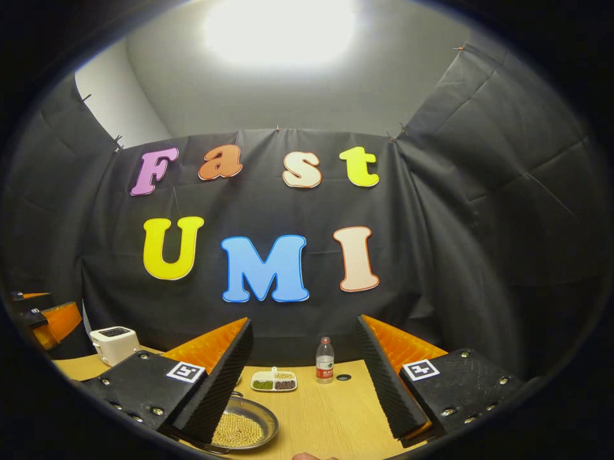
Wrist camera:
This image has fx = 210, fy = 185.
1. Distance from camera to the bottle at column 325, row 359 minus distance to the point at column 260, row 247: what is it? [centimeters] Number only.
-27.3
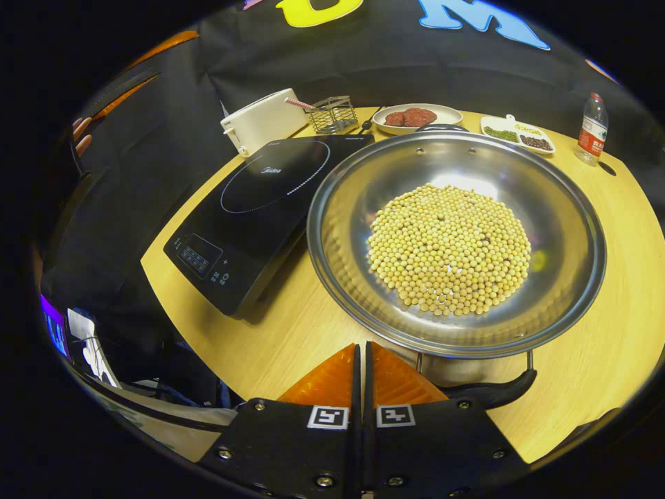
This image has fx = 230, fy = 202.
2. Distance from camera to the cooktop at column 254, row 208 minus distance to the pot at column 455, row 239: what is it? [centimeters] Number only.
8.4
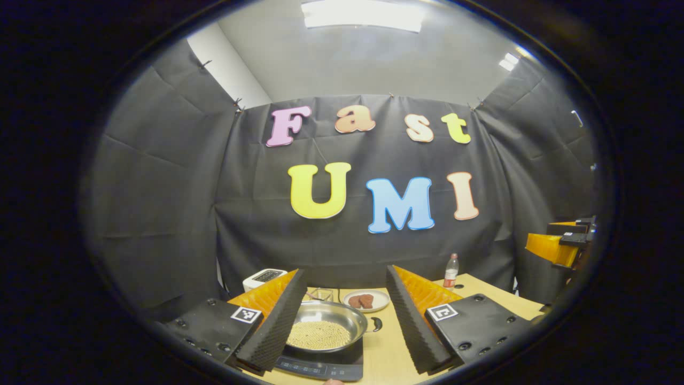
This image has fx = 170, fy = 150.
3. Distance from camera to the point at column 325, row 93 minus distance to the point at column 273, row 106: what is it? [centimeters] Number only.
119.9
